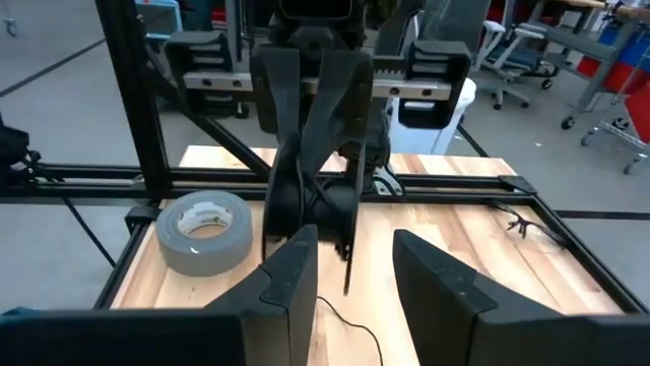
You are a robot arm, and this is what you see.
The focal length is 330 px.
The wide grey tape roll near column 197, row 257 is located 38.7 centimeters from the end effector's fingertips.
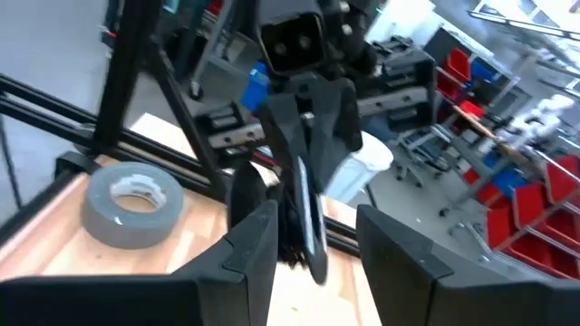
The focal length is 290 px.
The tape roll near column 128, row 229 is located 36.9 centimeters from the end effector's fingertips.
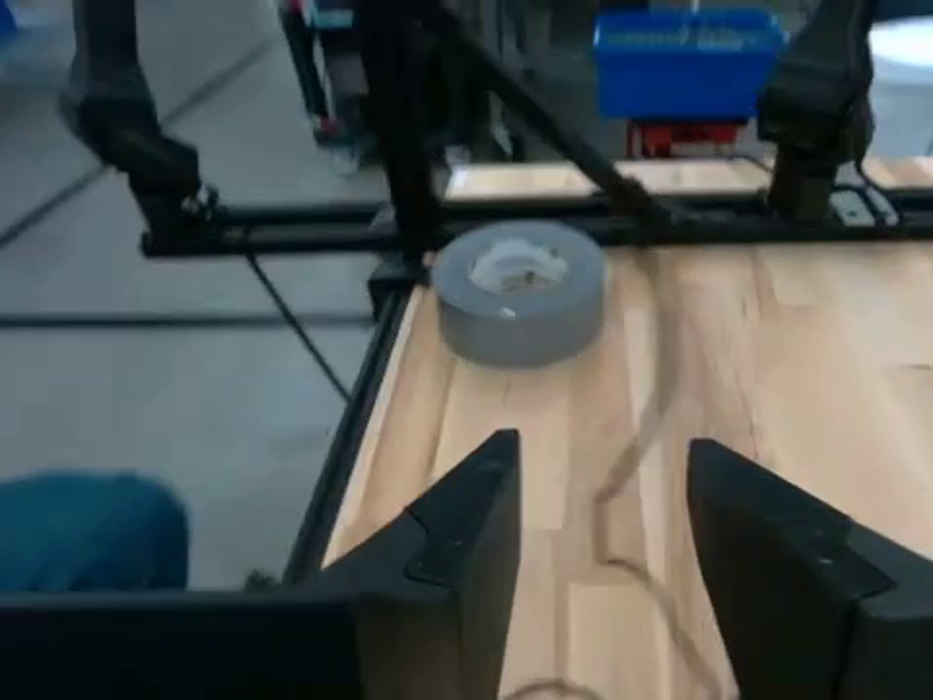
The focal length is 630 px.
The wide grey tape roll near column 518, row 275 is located 43.6 centimeters from the end effector's fingertips.
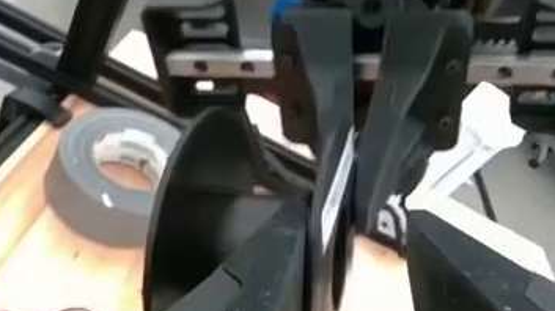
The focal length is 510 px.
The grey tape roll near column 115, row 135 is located 43.2 centimeters from the end effector's fingertips.
